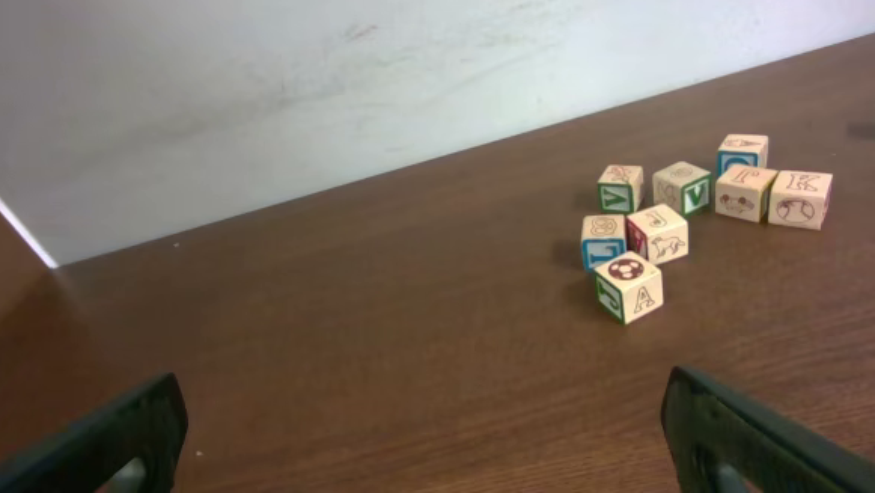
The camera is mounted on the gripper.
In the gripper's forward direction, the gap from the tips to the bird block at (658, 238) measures 9 inches.
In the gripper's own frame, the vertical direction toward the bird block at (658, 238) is down.
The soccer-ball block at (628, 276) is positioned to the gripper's right.
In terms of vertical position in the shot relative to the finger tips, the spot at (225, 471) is further down.
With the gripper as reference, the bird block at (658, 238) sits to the right.
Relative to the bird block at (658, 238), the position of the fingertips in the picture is lower.
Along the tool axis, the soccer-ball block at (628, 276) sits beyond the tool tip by 8 inches.
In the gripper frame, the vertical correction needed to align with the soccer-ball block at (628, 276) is 4 inches down.
